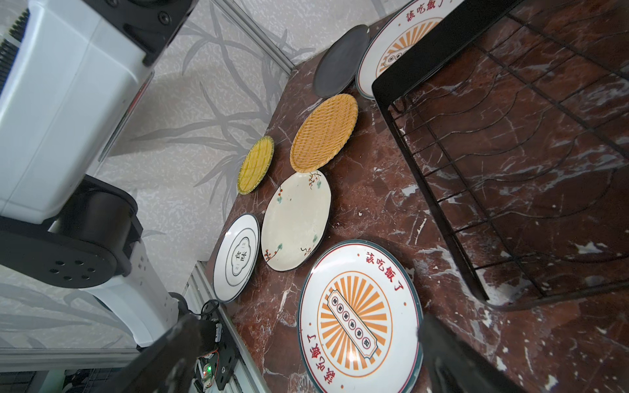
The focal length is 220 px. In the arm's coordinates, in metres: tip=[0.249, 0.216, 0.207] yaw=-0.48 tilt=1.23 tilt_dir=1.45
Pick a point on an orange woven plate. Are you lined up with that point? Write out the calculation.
Orange woven plate: at (324, 133)
Going straight down, the gripper lands at: (450, 343)
Offset right in the image ~ -0.114 m
Offset up in the image ~ 0.367 m
Image right, in the arm's axes = (cos(yaw), sin(yaw)) = (cos(-0.48), sin(-0.48)) = (0.887, -0.462)
Image up, in the arm's axes = (-sin(yaw), cos(yaw)) = (0.462, 0.887)
Move = offset right * image right + offset up * image up = -0.114 * (0.887, -0.462) + 0.367 * (0.462, 0.887) = (0.068, 0.378) m
Target = tip + move = (0.249, 0.216) + (0.068, 0.378) = (0.317, 0.594) m
Distance to move = sqrt(0.068**2 + 0.378**2) = 0.384 m
Lined up (within 0.02 m)? 0.384 >= 0.02, so no
